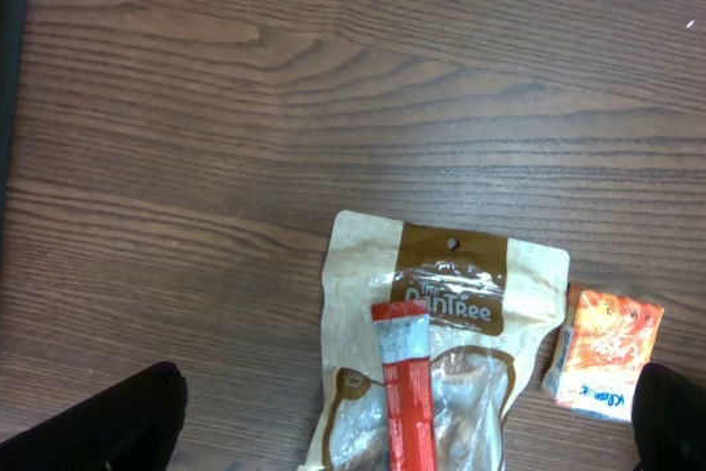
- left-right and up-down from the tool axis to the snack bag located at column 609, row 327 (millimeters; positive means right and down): (126, 90)
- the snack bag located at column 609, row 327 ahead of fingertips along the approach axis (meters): 0.14
